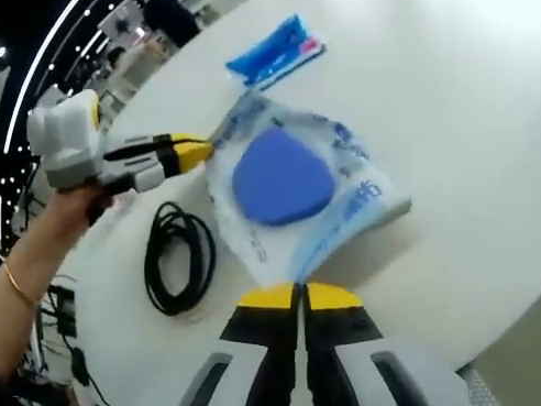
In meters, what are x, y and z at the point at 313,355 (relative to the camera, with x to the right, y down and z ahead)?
(0.012, 0.050, 0.063)

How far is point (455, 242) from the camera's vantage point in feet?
0.36

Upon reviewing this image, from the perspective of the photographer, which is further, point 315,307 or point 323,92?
point 323,92

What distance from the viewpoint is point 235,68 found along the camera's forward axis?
286 mm

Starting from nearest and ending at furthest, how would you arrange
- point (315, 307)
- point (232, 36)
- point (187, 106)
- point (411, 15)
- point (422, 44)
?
point (315, 307)
point (422, 44)
point (411, 15)
point (187, 106)
point (232, 36)

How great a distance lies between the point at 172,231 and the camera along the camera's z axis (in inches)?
9.79

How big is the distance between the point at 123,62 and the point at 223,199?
242.3 cm

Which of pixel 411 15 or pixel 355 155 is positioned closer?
pixel 355 155

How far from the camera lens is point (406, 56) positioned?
0.602 ft

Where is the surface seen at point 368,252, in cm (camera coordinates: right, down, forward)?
(6.3, 3.4, 14.1)

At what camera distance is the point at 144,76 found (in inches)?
75.05

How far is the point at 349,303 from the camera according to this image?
8.9 cm

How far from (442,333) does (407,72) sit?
0.23 m

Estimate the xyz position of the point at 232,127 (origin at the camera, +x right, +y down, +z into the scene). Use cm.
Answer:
(-4.3, -8.3, 24.8)

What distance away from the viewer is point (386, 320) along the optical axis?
117mm

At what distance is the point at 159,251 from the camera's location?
25.1 centimetres

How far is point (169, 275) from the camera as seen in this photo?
23.6 cm

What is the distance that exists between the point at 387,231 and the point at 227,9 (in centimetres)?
317.2

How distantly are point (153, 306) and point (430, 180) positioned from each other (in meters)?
0.30

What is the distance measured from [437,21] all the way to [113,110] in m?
3.93

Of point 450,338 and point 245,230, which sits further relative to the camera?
point 245,230

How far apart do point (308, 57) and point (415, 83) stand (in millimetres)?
153

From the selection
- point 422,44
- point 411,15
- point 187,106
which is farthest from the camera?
point 187,106
